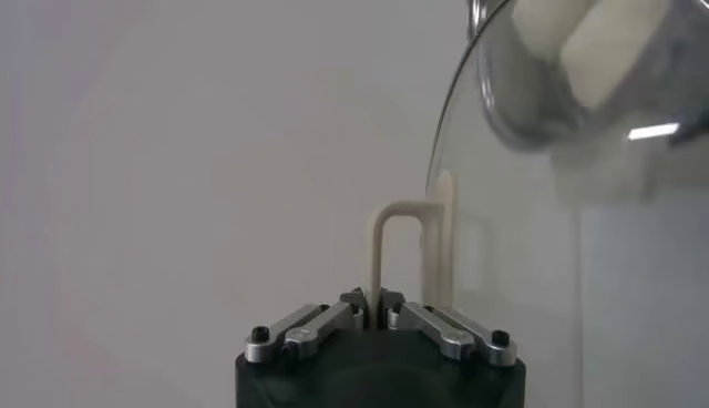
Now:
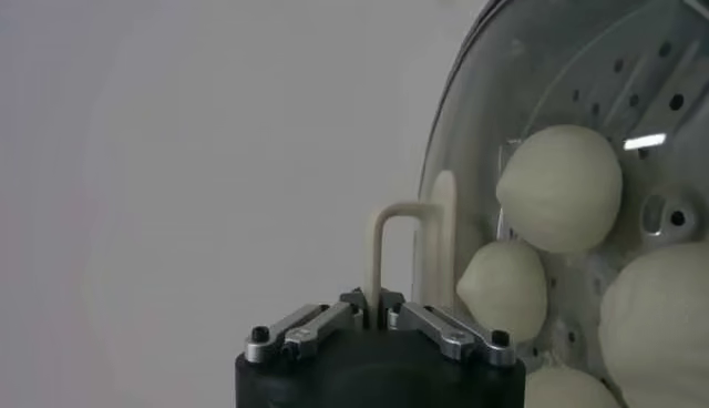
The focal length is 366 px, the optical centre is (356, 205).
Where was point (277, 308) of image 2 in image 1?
[332, 152]
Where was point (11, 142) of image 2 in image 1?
[83, 22]
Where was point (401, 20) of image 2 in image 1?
out of view
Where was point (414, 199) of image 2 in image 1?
[454, 37]
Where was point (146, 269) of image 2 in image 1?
[211, 127]
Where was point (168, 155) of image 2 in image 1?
[221, 20]
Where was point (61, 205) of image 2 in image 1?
[131, 76]
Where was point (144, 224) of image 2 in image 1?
[205, 86]
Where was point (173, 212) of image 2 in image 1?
[230, 72]
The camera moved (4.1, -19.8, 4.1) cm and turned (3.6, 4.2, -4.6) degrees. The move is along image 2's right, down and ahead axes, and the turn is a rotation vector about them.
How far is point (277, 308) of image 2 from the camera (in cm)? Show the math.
Match in image 1: (332, 152)
Lens distortion: small
Without the rotation = (332, 152) rotated by (-3.6, -4.2, 4.6) degrees = (309, 172)
Shift in y = 172 - 308 = -136 px
Pixels from centre = 172 - 205 = -33 px
Depth = (focal length * move down - pixels from centre * move ahead) / shift = (366 * (-19.8) - (-33) * 4.1) / (-136) = (-7246.8 - (-135.3)) / (-136) = -7111.5 / (-136) = 52.3 cm
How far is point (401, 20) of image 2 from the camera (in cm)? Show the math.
Match in image 1: out of view, so can't triangulate
Depth ~ 52.9 cm
